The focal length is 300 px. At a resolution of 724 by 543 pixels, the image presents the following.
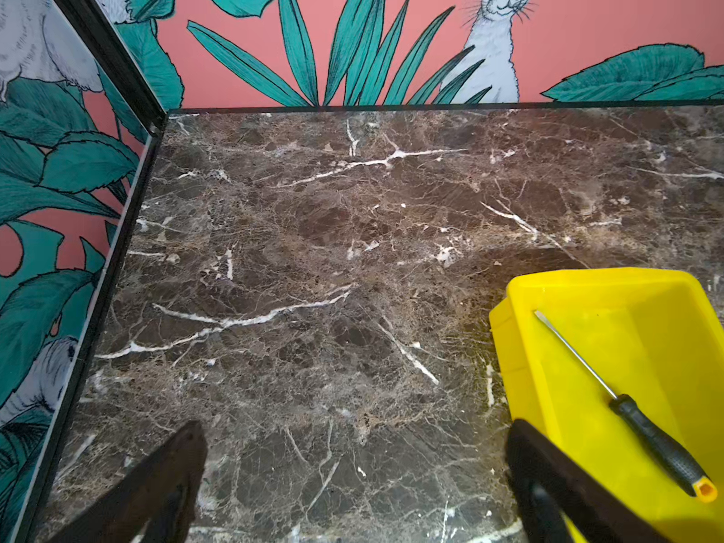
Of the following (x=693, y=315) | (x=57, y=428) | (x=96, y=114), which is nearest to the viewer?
(x=693, y=315)

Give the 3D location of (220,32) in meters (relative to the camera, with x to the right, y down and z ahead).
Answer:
(-0.190, -0.301, 0.397)

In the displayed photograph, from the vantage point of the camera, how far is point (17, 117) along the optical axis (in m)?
0.293

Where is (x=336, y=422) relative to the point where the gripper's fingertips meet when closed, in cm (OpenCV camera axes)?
(-2.2, 8.9, 20.4)

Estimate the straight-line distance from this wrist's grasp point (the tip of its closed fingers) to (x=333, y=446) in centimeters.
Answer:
22.5

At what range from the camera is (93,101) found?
385 millimetres

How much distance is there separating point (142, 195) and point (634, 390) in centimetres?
61.6

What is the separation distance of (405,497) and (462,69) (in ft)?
1.709

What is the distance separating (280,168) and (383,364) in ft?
0.931

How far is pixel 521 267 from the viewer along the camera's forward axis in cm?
37.5

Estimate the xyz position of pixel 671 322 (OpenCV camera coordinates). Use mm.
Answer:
(295, 45, 299)

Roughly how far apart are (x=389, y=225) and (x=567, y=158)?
0.947ft

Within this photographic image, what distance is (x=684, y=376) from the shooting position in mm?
288

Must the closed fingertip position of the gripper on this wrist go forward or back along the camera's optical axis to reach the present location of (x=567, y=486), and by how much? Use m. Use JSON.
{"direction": "back", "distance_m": 0.023}

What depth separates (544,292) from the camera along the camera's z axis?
29.8cm

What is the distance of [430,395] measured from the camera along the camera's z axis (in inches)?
12.34

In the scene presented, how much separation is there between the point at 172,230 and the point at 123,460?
0.234 metres

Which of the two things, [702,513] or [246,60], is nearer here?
[702,513]

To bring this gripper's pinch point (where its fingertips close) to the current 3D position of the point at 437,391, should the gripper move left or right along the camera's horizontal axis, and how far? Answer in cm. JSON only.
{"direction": "right", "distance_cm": 7.9}

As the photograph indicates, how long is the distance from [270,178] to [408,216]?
0.636 ft

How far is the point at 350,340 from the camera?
1.091 feet

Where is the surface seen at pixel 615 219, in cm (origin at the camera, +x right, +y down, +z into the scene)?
(33.5, -6.4, 40.8)

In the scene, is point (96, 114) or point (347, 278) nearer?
point (347, 278)

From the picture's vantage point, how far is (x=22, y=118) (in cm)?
29.8

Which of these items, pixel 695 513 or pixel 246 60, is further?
pixel 246 60

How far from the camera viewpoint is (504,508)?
279 millimetres

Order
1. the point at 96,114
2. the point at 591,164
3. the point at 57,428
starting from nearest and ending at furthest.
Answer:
the point at 57,428 → the point at 96,114 → the point at 591,164
